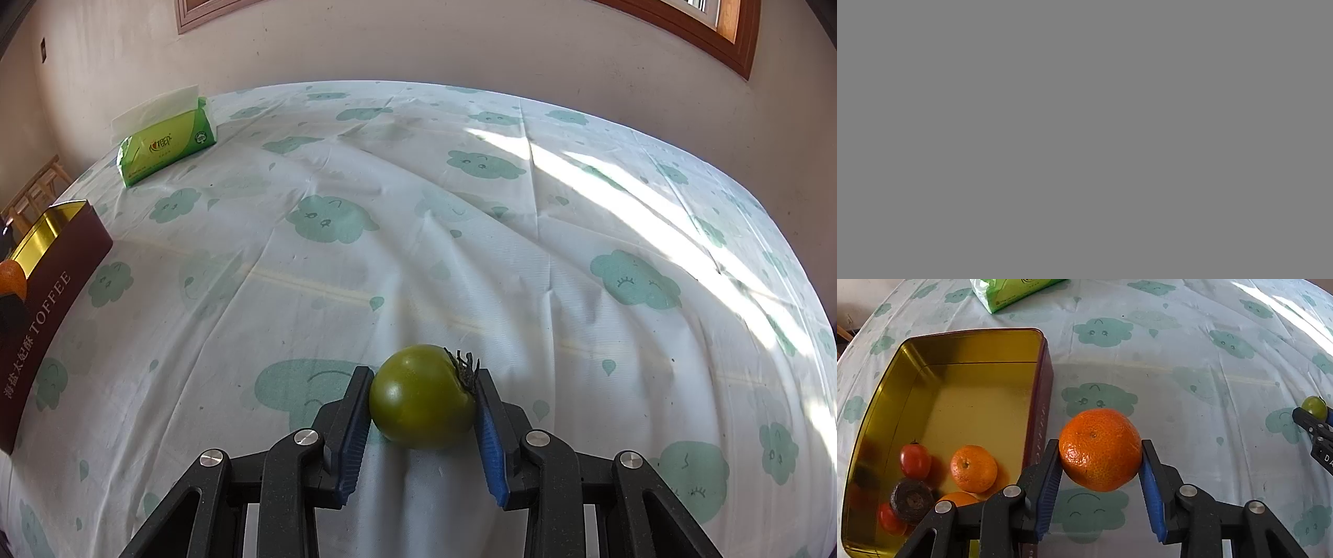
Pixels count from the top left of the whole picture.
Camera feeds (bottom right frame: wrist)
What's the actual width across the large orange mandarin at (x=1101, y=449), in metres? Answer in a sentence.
A gripper closing on the large orange mandarin at (x=1101, y=449) needs an opening of about 0.037 metres.
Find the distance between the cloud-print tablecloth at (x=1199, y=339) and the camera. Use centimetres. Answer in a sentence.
Seen from the camera, the cloud-print tablecloth at (x=1199, y=339) lies at a depth of 26.7 centimetres.
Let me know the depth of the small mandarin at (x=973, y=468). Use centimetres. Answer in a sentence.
The small mandarin at (x=973, y=468) has a depth from the camera of 14.6 centimetres.
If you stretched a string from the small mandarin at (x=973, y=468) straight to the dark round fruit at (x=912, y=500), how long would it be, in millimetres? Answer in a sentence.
Measured in 3D, the distance from the small mandarin at (x=973, y=468) to the dark round fruit at (x=912, y=500) is 66 millimetres.
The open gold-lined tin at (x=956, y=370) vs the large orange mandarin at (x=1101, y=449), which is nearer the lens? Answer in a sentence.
Looking at the open gold-lined tin at (x=956, y=370) and the large orange mandarin at (x=1101, y=449), the camera sits closer to the large orange mandarin.
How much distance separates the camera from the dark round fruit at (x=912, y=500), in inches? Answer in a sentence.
From the viewpoint of this photo, the dark round fruit at (x=912, y=500) is 4.9 inches away.
